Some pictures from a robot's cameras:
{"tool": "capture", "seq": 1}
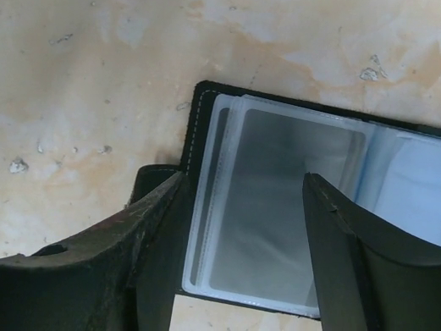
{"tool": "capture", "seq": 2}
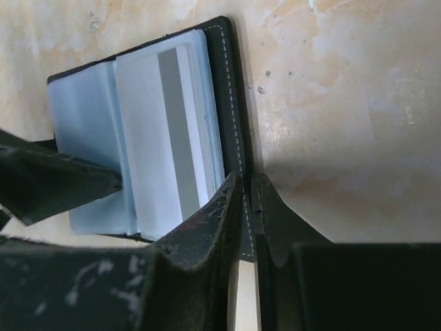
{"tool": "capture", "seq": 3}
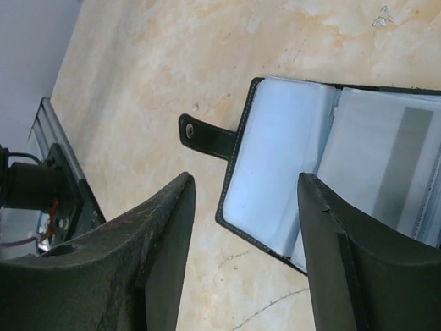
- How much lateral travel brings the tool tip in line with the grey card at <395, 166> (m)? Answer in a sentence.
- The side offset from the fingertips to the grey card at <395, 166> works out to 0.064 m right.
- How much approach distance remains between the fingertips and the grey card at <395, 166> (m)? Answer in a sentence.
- The gripper's remaining advance to be level with the grey card at <395, 166> is 0.011 m.
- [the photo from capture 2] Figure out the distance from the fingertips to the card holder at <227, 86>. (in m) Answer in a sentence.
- The distance from the fingertips to the card holder at <227, 86> is 0.040 m.
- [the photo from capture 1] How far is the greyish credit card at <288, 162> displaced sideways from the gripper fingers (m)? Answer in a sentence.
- The lateral offset of the greyish credit card at <288, 162> from the gripper fingertips is 0.018 m right.
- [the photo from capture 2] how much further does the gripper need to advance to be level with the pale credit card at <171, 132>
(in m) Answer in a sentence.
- Measured along the approach axis, the fingertips are short of the pale credit card at <171, 132> by 0.027 m.
